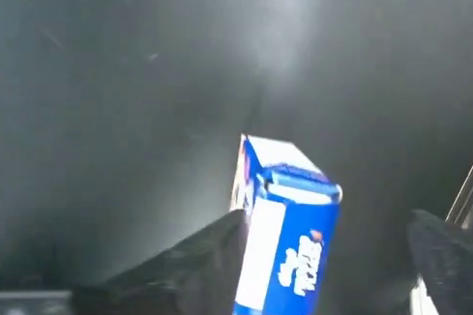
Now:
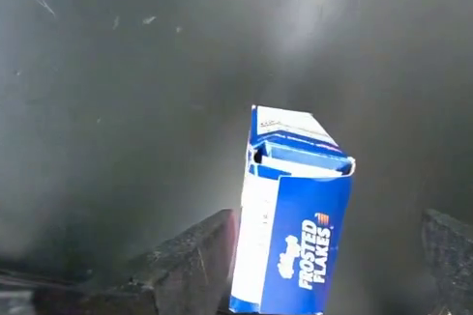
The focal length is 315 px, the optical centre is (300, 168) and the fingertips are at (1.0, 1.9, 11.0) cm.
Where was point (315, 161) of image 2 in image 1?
[310, 188]
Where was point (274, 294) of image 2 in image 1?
[274, 300]
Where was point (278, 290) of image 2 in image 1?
[277, 296]
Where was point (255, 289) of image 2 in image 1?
[259, 296]
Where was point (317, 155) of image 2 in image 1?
[312, 184]
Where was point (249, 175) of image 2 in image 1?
[258, 198]
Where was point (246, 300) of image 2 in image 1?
[249, 306]
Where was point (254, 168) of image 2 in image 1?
[263, 193]
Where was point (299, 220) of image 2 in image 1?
[297, 236]
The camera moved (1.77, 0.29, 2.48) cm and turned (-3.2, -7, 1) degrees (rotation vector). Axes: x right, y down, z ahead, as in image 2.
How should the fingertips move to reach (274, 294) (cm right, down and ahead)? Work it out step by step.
Match in image 1: (274, 300)
Lens distortion: small
With the camera's turn undone = (274, 300) rotated by (3.2, 7, -1) degrees = (315, 280)
Shift in x = 315 - 274 = 41 px
Pixels from centre = 315 - 300 = 15 px
Depth = (focal length * move right - pixels from centre * move ahead) / shift = (315 * 1.77 - 15 * 2.48) / 41 = (557.55 - 37.2) / 41 = 520.35 / 41 = 12.7 cm
Right of the camera = (x - centre x) * depth / focal length = (274 - 300) * 12.7 / 315 = -1.0 cm
Down from the camera = (y - centre y) * depth / focal length = (294 - 168) * 12.7 / 315 = 5.1 cm
From the fingertips = (right, down, depth) - fingertips = (-1.0, 5.1, 12.7) - (1.0, 1.9, 11.0) = (-2.0, 3.2, 1.7) cm
Between the fingers? no
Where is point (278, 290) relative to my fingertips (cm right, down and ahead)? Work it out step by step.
Match in image 1: (277, 296)
Lens distortion: small
With the camera's turn undone = (277, 296) rotated by (3.2, 7, -1) degrees = (318, 276)
Shift in x = 318 - 278 = 40 px
Pixels from centre = 318 - 300 = 18 px
Depth = (focal length * move right - pixels from centre * move ahead) / shift = (315 * 1.77 - 18 * 2.48) / 40 = (557.55 - 44.64) / 40 = 512.91 / 40 = 12.8 cm
Right of the camera = (x - centre x) * depth / focal length = (278 - 300) * 12.8 / 315 = -0.9 cm
Down from the camera = (y - centre y) * depth / focal length = (290 - 168) * 12.8 / 315 = 5.0 cm
From the fingertips = (right, down, depth) - fingertips = (-0.9, 5.0, 12.8) - (1.0, 1.9, 11.0) = (-1.9, 3.1, 1.8) cm
Between the fingers? no
